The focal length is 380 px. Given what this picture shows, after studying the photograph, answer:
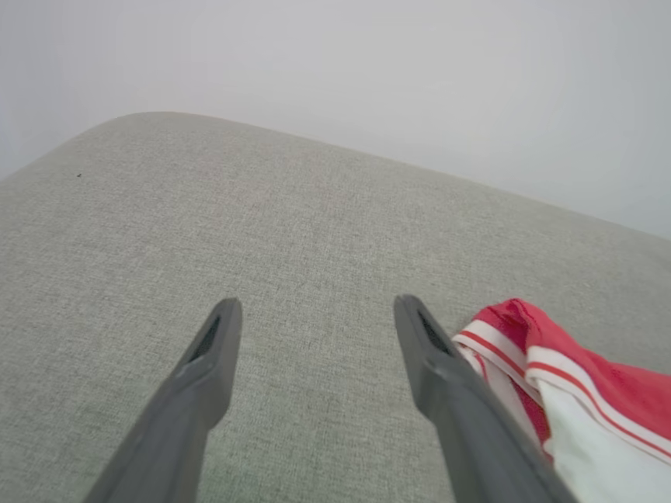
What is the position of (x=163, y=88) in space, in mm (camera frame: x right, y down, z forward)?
(-250, -238, 545)

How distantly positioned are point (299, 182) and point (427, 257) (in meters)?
0.13

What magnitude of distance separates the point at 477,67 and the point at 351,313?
0.42 metres

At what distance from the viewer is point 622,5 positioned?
17.25 inches

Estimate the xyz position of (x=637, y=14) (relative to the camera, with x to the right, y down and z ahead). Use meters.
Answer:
(0.353, -0.277, 0.443)

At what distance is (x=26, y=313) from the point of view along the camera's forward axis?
0.612 feet

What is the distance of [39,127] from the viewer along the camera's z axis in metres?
0.61

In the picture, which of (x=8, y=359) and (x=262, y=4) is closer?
(x=8, y=359)

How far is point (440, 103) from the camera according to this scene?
52.5 cm

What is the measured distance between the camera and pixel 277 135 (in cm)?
42.2

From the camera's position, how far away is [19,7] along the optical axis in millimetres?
498

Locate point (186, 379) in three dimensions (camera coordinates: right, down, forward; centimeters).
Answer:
(-2.9, 2.5, 7.4)

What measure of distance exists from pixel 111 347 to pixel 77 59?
55.2 centimetres

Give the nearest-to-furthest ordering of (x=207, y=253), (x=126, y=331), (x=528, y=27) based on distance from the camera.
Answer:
(x=126, y=331) → (x=207, y=253) → (x=528, y=27)

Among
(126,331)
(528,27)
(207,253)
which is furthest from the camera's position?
(528,27)

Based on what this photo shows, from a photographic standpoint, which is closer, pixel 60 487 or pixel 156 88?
pixel 60 487

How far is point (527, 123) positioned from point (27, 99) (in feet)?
2.49

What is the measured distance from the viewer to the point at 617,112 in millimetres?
512

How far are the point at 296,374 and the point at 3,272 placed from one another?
175 mm

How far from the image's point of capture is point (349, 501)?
15.3 cm

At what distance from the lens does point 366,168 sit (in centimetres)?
39.0

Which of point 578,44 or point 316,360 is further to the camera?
point 578,44

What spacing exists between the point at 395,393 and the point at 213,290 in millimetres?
112
